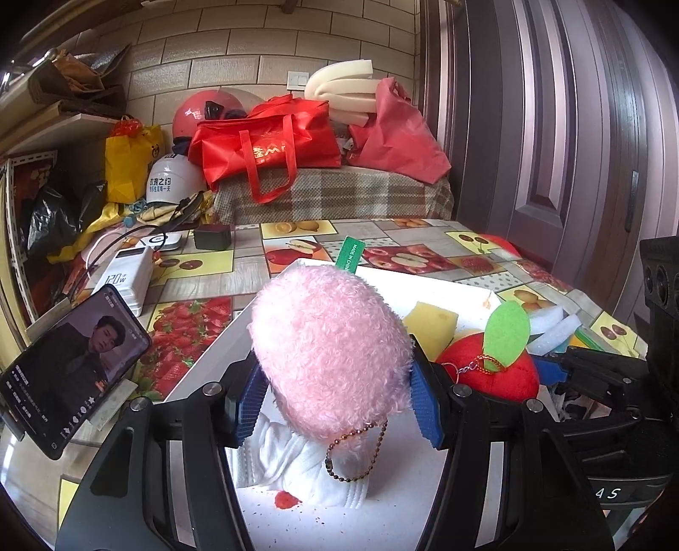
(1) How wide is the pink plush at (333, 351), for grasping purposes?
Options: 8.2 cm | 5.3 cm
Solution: 5.3 cm
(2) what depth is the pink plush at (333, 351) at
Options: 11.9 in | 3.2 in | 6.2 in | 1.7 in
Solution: 3.2 in
